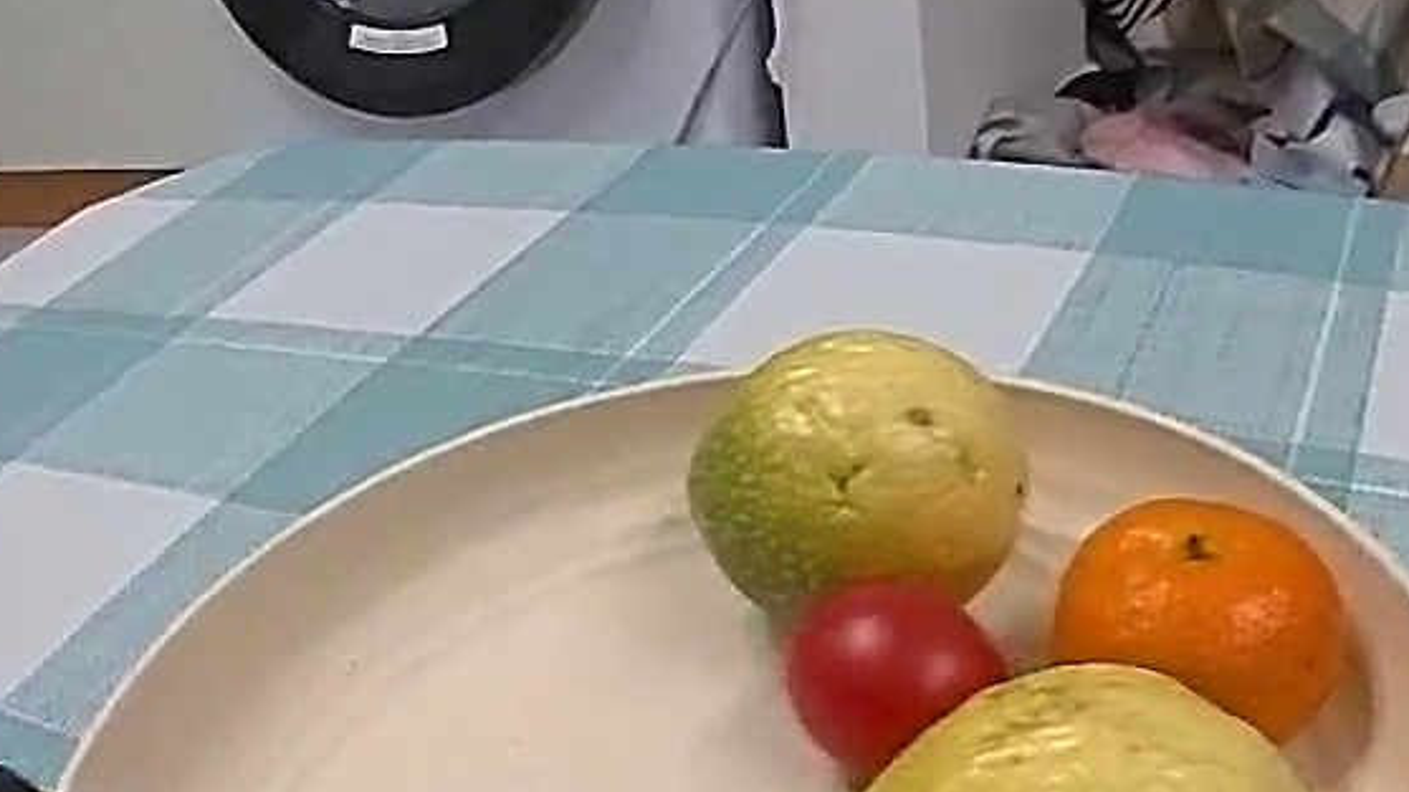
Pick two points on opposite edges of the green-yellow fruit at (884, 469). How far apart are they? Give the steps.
Real span ≈ 5.1 cm
Edge pixels: (688, 504), (1022, 446)
Span in the image = sqrt((1022 - 688)^2 + (504 - 446)^2) = 339 px
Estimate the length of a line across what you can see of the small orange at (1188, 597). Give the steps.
Real span ≈ 4.2 cm
Edge pixels: (1072, 557), (1356, 656)
Span in the image = sqrt((1356 - 1072)^2 + (656 - 557)^2) = 301 px
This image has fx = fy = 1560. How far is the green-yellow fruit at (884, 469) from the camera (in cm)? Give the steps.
Distance = focal length * real span / span in the image = 1560 * 5.1 / 339 = 23.5 cm
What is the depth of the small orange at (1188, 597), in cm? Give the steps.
Distance = focal length * real span / span in the image = 1560 * 4.2 / 301 = 21.8 cm
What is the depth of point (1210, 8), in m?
1.48
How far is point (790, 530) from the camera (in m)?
0.23
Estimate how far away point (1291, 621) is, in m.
0.20
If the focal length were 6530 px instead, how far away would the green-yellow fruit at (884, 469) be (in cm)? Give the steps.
Distance = focal length * real span / span in the image = 6530 * 5.1 / 339 = 98.2 cm
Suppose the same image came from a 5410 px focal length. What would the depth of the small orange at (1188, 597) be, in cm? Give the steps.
Distance = focal length * real span / span in the image = 5410 * 4.2 / 301 = 75.5 cm
